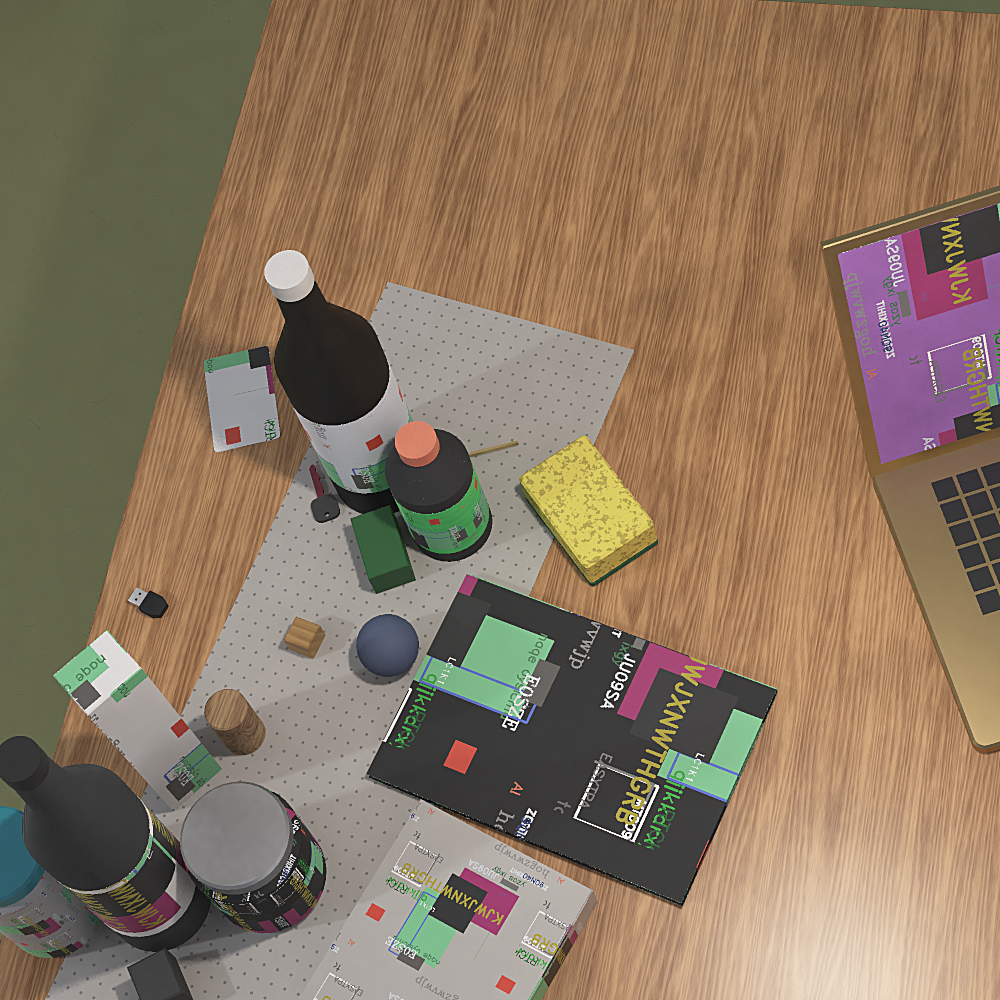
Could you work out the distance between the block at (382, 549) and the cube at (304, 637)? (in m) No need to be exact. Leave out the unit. 0.1
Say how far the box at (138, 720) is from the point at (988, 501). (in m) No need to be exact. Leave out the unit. 0.6
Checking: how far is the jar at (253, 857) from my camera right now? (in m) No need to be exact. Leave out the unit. 1.6
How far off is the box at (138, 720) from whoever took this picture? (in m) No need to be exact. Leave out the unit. 1.6
